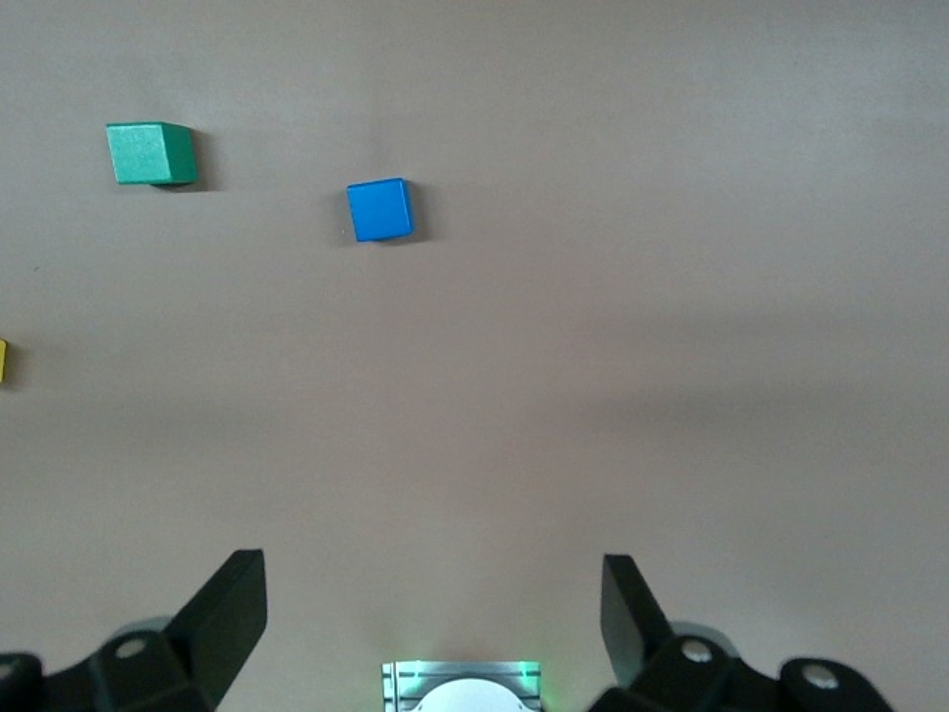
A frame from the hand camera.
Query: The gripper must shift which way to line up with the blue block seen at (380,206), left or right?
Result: left
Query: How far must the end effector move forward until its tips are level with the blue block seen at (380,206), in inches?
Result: 14.3 in
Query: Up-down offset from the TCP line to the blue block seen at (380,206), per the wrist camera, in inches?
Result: up: 6.0 in
